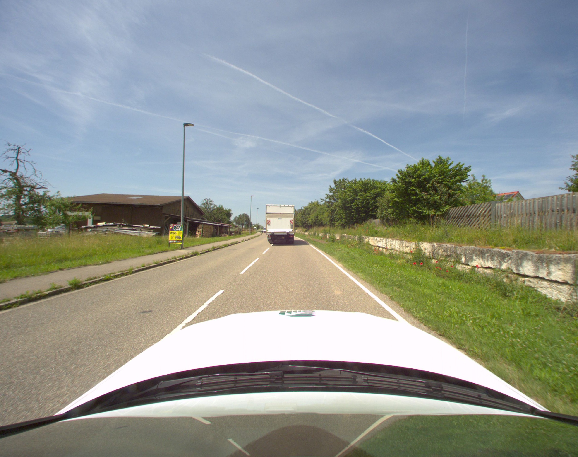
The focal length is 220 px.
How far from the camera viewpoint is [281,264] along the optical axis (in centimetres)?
910

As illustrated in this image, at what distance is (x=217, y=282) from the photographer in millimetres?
6352

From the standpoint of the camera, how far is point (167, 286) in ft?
19.4

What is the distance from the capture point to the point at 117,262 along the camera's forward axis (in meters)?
9.03

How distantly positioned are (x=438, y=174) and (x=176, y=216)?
102ft

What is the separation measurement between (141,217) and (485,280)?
36.4 m

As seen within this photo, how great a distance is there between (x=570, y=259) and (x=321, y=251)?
35.7 ft

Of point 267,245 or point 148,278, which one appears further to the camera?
point 267,245

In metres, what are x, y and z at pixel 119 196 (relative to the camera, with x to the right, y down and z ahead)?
(-26.95, -4.99, 35.63)

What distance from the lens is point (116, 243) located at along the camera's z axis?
485 inches

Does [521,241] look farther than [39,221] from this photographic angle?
No

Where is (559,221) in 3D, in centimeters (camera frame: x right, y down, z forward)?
(741, -19, 581)

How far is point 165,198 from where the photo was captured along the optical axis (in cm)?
3576

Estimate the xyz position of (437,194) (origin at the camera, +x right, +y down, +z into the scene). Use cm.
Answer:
(756, -170, 1095)

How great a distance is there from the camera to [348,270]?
7760mm

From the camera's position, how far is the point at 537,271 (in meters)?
4.50

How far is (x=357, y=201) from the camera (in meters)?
21.5

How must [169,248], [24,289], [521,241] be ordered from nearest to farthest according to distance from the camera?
1. [24,289]
2. [521,241]
3. [169,248]

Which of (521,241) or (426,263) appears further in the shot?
(426,263)

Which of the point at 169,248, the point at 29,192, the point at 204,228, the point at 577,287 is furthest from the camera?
the point at 204,228

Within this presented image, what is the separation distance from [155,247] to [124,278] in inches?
325

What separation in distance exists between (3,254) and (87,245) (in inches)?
97.1

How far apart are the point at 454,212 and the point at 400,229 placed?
2.40 metres
